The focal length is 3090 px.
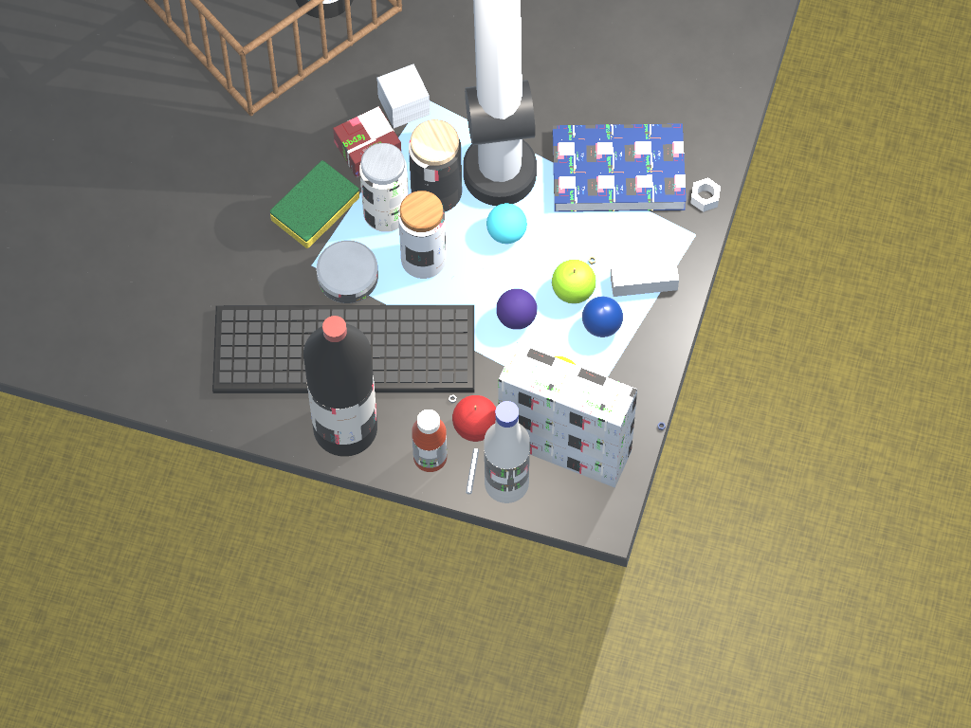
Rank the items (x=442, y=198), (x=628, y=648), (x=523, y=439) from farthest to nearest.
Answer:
(x=628, y=648)
(x=442, y=198)
(x=523, y=439)

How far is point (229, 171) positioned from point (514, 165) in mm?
411

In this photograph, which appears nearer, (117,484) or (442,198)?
(442,198)

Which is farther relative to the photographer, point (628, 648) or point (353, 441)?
point (628, 648)

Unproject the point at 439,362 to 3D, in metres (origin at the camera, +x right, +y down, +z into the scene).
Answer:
(-0.063, -0.002, 4.229)

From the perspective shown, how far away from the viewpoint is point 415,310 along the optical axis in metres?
4.264

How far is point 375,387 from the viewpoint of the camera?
13.834ft

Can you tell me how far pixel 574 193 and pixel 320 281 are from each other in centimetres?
37.9

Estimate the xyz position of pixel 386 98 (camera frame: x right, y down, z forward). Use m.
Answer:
(-0.140, -0.377, 4.369)

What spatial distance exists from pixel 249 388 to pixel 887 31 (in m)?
1.542

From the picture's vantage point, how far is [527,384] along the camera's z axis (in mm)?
4011

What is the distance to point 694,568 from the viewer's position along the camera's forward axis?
480.8 centimetres

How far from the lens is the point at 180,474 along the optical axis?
487.9 centimetres

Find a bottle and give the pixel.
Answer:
(506,456)

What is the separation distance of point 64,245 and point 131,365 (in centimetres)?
21.4

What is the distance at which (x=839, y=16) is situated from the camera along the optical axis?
5240 millimetres

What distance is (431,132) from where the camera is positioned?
4231 millimetres

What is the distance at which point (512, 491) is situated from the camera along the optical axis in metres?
4.123
